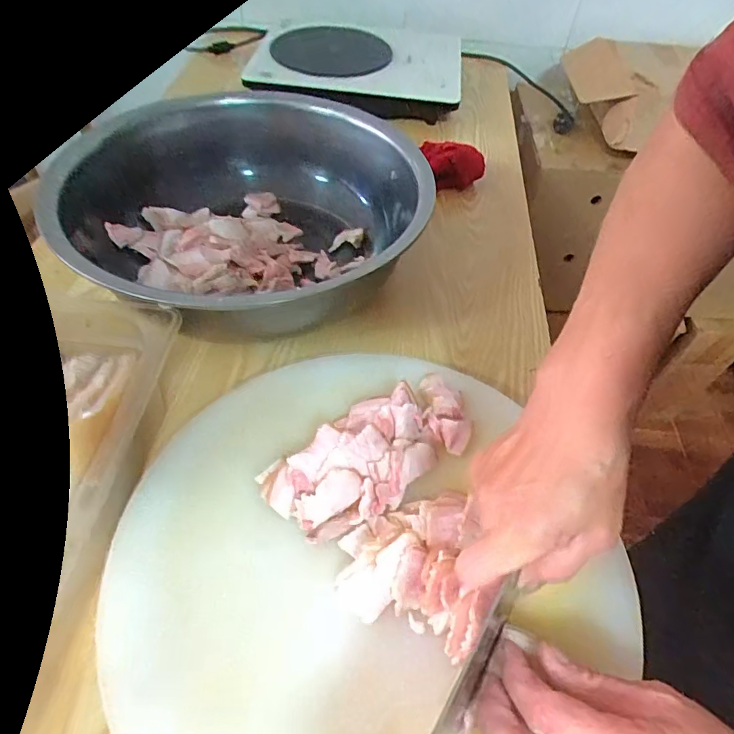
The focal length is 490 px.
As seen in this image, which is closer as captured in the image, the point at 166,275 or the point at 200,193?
the point at 166,275

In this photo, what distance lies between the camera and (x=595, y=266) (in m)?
0.302

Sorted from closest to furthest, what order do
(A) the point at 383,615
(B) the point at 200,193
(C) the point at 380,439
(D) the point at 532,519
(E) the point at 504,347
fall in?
1. (D) the point at 532,519
2. (A) the point at 383,615
3. (C) the point at 380,439
4. (E) the point at 504,347
5. (B) the point at 200,193

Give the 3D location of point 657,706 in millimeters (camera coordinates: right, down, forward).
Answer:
(147, 172, 247)

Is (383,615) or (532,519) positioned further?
(383,615)

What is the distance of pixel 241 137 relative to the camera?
0.579 meters

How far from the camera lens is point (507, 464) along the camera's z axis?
287 millimetres

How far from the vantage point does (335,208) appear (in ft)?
2.014

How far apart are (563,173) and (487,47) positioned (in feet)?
1.028

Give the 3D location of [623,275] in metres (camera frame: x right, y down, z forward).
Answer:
(0.148, -0.053, 0.282)

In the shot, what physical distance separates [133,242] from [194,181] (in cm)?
11.1

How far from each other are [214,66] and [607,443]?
868mm

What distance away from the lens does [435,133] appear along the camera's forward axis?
89.4 cm

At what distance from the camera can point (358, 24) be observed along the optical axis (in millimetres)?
883

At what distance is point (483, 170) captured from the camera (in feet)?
2.335

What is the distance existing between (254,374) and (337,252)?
0.191 metres

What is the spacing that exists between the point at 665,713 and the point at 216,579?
26.1cm

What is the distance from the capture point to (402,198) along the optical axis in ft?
1.855

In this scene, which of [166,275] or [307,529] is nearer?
[307,529]

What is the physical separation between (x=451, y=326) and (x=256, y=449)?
0.822ft

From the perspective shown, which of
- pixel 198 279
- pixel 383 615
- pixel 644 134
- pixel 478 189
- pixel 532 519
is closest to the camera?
pixel 532 519

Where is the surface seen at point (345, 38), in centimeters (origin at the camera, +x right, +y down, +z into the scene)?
(-3.8, -58.6, 87.0)

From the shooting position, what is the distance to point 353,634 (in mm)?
315
